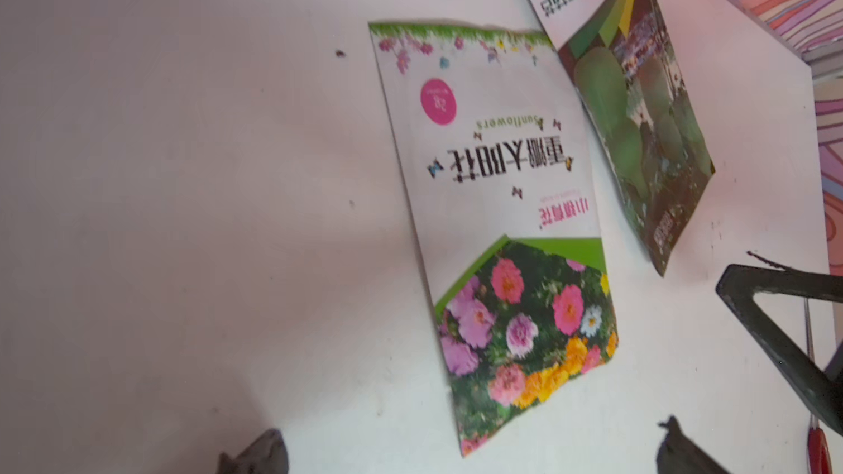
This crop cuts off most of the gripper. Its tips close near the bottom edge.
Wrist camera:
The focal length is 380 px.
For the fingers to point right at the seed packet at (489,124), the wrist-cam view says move up.
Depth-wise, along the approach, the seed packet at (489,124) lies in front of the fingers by 10 centimetres.
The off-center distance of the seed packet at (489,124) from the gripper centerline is 1 centimetre right.
